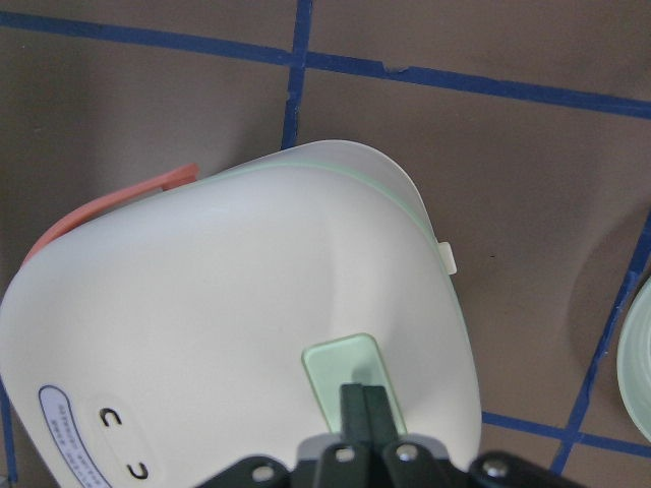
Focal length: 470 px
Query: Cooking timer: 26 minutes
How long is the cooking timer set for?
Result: 26 minutes
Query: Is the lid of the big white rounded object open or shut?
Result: The lid is shut.
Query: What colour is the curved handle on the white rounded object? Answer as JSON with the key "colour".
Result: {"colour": "coral red"}
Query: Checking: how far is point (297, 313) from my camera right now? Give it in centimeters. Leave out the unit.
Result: 15.3
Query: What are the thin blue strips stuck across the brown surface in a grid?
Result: Strips of tape
